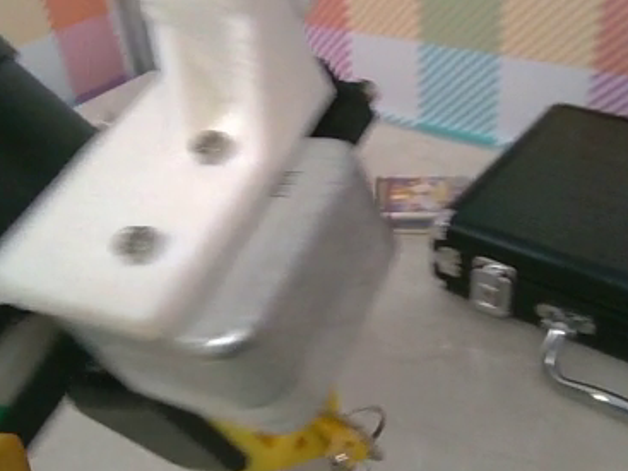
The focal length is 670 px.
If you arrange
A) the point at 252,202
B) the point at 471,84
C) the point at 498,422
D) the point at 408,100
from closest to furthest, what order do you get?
the point at 252,202 < the point at 498,422 < the point at 471,84 < the point at 408,100

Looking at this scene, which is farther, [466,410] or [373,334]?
[373,334]

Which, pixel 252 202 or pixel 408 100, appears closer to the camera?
pixel 252 202

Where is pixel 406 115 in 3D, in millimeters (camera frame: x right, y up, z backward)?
(101, 131, -727)

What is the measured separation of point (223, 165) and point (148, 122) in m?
0.023

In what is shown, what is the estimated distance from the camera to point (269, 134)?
0.332 ft

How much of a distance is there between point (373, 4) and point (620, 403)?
0.464 meters

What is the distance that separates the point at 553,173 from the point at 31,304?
0.427 metres

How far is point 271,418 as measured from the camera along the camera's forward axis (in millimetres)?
101

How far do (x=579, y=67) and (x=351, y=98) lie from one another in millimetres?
533

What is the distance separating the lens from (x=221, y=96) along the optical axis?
0.346 feet

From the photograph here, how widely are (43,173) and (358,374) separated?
31.1 cm

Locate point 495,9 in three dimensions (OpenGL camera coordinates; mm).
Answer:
(166, 207, -603)

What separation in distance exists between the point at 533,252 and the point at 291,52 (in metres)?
0.333

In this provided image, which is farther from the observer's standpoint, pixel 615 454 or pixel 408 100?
pixel 408 100

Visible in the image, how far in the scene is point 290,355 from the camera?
0.304 ft

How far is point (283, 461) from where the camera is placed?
17.9cm

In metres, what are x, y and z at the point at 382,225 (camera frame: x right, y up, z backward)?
(0.011, 0.002, -0.110)

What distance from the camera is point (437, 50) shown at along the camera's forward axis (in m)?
0.662

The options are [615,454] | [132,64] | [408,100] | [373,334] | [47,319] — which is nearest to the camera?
[47,319]

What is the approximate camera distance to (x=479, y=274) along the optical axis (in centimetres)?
43.0

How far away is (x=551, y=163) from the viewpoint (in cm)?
48.0

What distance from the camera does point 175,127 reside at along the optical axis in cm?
11.1
